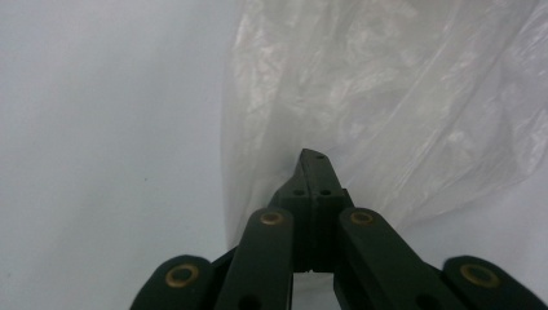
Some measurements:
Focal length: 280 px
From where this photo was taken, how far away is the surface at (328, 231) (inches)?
I'd estimate 3.2 in.

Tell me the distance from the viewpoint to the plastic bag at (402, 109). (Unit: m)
That's 0.123 m.

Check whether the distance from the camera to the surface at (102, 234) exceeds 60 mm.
Yes.

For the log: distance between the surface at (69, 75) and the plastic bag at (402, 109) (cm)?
Straight line: 15.2 cm.

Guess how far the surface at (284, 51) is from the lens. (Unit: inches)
That's 4.8 in.

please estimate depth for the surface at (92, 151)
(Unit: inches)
Depth: 4.7 in.

